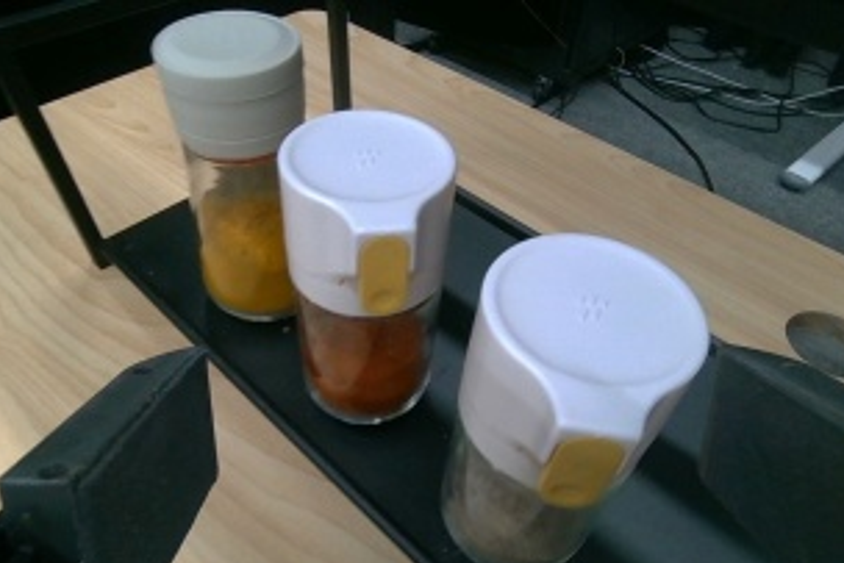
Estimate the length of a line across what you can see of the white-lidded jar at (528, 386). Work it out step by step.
Real size ≈ 5.1 cm
Edge pixels: (467, 347), (637, 457)
Size in the image = √((637 − 467)² + (457 − 347)²) = 202 px
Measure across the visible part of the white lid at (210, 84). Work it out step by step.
Real size ≈ 5.2 cm
Edge pixels: (162, 84), (301, 84)
Size in the image = 301 − 162 = 139 px
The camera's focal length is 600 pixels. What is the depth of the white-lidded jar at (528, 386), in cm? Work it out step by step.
Depth = focal length × real size / size in the image = 600 × 5.1 / 202 = 15.1 cm
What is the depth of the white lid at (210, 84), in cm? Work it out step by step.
Depth = focal length × real size / size in the image = 600 × 5.2 / 139 = 22.4 cm
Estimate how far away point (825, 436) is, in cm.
7.2
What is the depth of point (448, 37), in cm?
183.4
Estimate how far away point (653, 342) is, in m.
0.151
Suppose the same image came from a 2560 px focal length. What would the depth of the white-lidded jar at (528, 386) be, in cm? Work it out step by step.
Depth = focal length × real size / size in the image = 2560 × 5.1 / 202 = 64.6 cm
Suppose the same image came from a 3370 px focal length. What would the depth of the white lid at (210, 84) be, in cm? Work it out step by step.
Depth = focal length × real size / size in the image = 3370 × 5.2 / 139 = 126.1 cm
